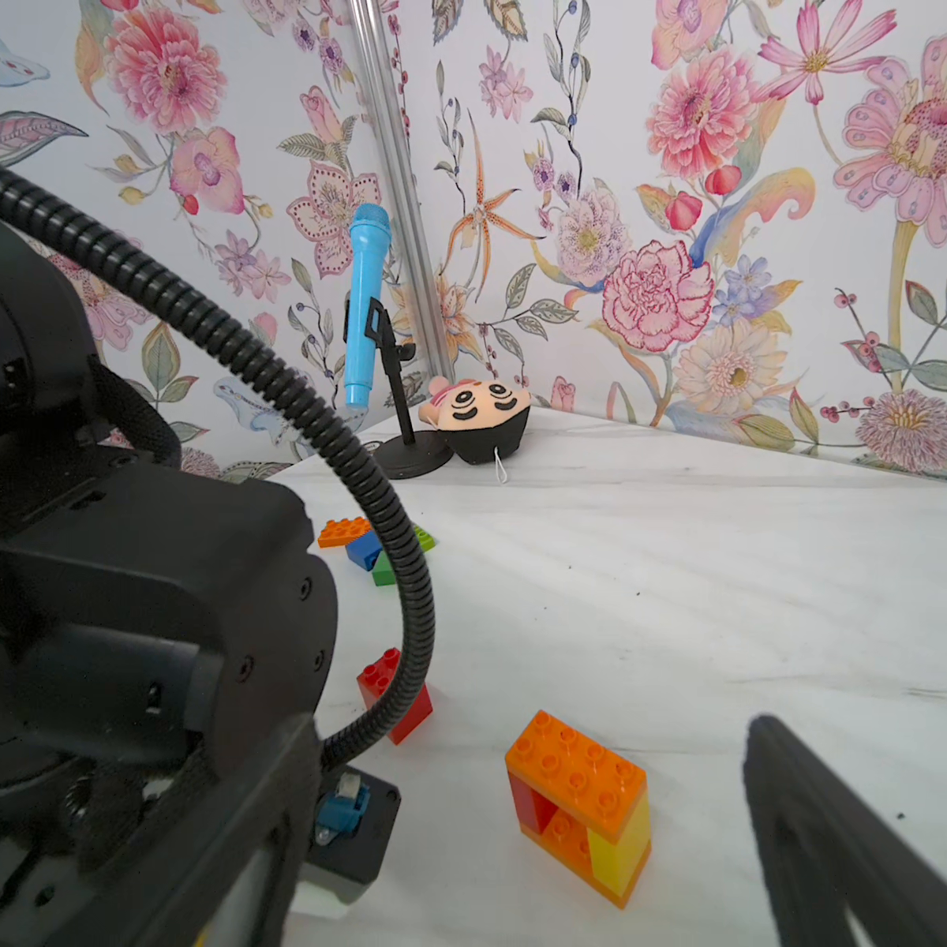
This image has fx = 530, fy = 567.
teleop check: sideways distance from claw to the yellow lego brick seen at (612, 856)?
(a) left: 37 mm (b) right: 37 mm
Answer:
(b)
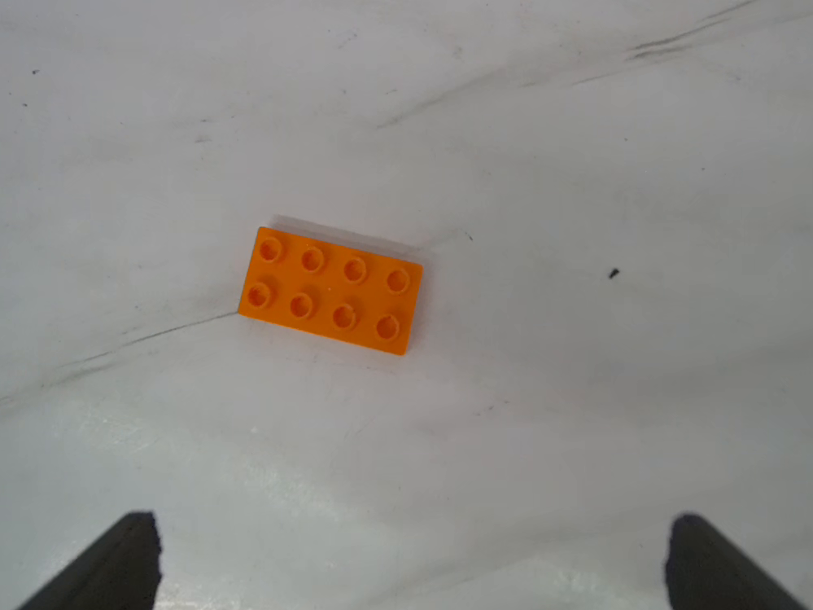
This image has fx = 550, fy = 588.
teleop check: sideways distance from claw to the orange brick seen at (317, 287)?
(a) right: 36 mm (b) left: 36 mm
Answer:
(b)
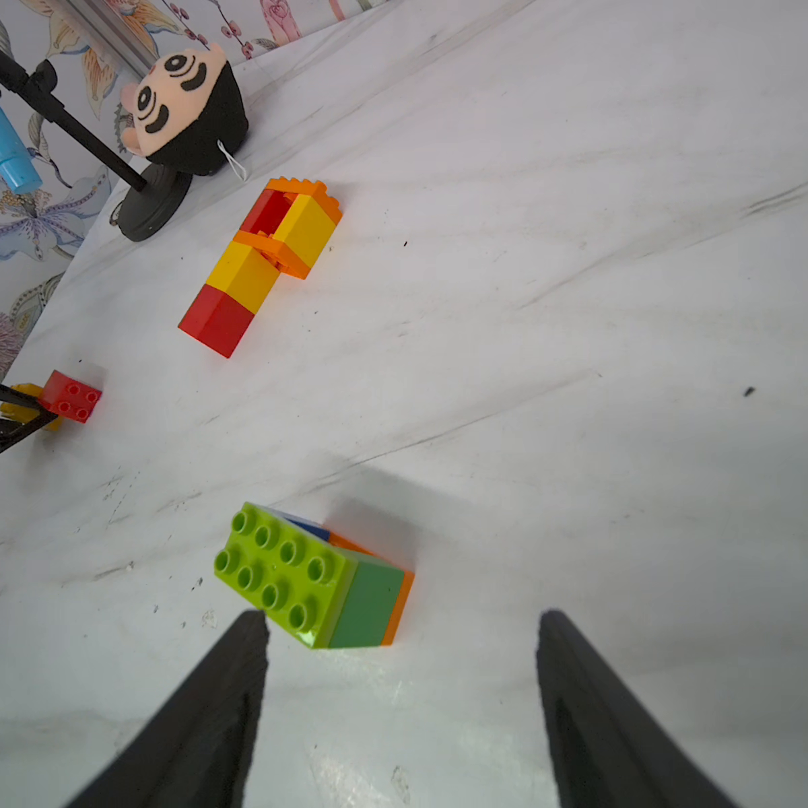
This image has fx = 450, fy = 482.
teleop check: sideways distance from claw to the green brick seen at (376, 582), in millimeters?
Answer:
Left: 11 mm
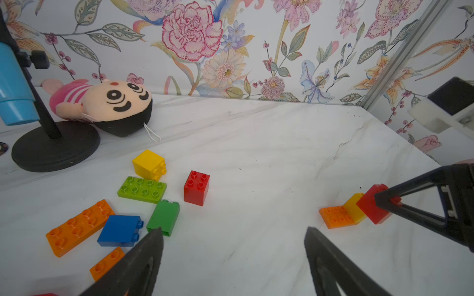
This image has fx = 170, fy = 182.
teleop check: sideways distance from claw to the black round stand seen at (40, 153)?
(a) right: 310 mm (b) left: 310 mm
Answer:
(b)
